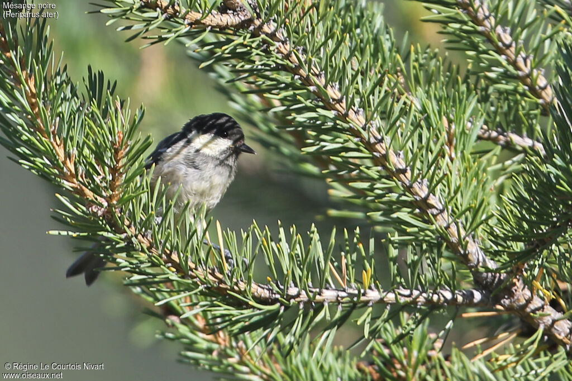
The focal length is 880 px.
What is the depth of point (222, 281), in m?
0.225
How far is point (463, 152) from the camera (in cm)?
23.8
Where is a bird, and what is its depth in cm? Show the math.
Position in the image: (187, 171)
Endpoints: (66, 276), (237, 123)
Span in pixels = √((237 - 66)² + (276 - 123)²) = 229 px
Physical span ≈ 9.5 cm
Depth = focal length · physical span / span in pixels = 880 · 9.5 / 229 = 36.5 cm
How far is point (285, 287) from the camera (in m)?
0.223
